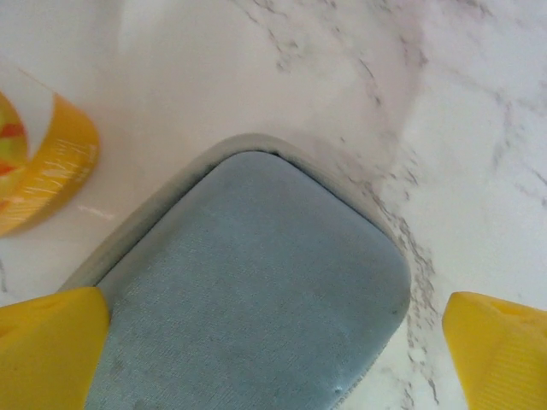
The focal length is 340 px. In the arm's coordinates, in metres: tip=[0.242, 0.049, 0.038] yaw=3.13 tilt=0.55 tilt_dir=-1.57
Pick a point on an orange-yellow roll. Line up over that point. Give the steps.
Orange-yellow roll: at (51, 162)
Where the gripper would land: (275, 305)
Gap right in the picture ≈ -0.072 m
Gap up in the picture ≈ 0.043 m
Picture right, in the arm's axes = (cos(yaw), sin(yaw)) = (cos(3.13), sin(3.13)) = (-1.000, 0.012)
Picture up, in the arm's axes = (-sin(yaw), cos(yaw)) = (-0.012, -1.000)
Move = gap right · picture right + gap up · picture up = -0.072 · (-1.000, 0.012) + 0.043 · (-0.012, -1.000) = (0.071, -0.044) m
Goal = tip + move = (0.242, 0.049) + (0.071, -0.044) = (0.313, 0.005) m
Distance to move = √(0.071² + (-0.044)²) = 0.084 m
Lined up before the move (within 0.02 m)? 0.084 ≥ 0.02, so no
